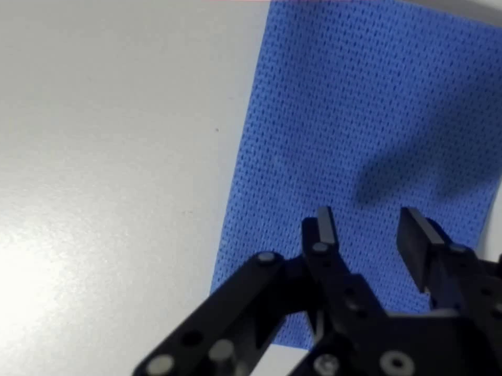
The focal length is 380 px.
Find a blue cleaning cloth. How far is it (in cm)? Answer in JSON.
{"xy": [396, 82], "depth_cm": 18.4}
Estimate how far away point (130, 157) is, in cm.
20.0
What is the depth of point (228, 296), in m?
0.102
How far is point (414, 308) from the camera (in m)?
0.212
